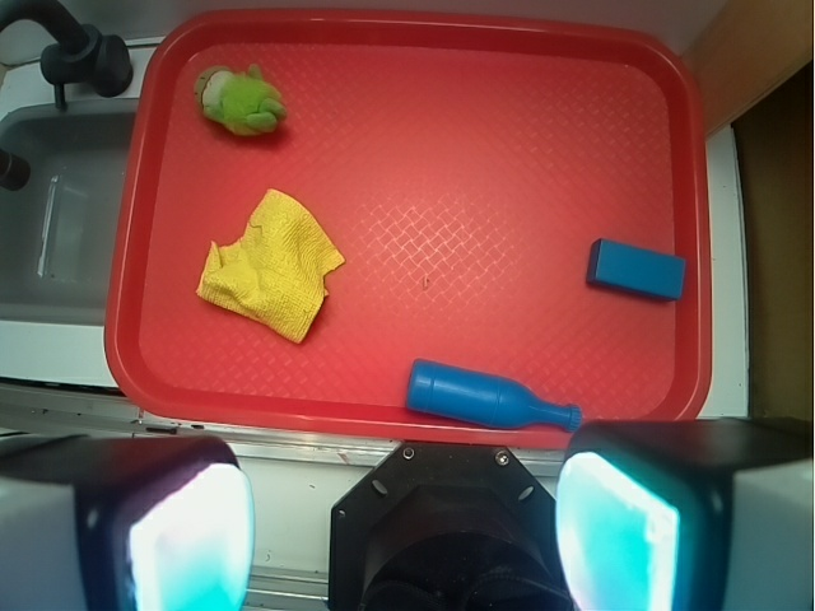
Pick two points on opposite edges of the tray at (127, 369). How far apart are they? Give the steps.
Real size: about 42.7 cm
Opposite edges: (121, 207), (707, 246)
Size in pixels = sqrt((707 - 121)^2 + (246 - 207)^2) = 587 px
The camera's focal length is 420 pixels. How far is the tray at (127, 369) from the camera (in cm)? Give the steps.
Depth = focal length * real size / size in pixels = 420 * 42.7 / 587 = 30.6 cm
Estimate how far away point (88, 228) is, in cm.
33.1
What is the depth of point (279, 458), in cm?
30.1
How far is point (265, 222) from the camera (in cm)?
30.0
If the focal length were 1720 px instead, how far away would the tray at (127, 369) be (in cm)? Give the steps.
Depth = focal length * real size / size in pixels = 1720 * 42.7 / 587 = 125.1 cm
